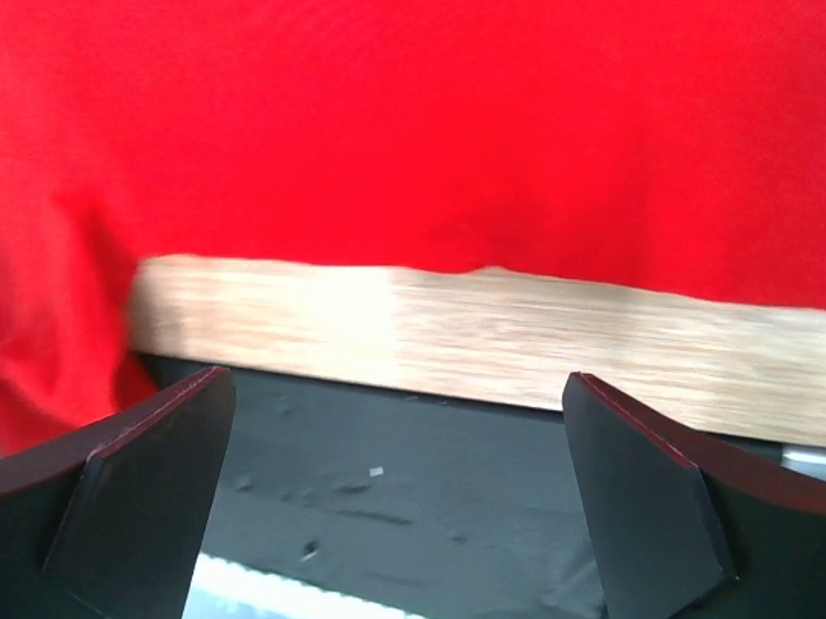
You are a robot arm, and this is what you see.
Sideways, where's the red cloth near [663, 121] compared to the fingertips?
8 centimeters right to line up with the red cloth near [663, 121].
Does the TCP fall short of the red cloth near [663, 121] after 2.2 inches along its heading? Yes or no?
yes
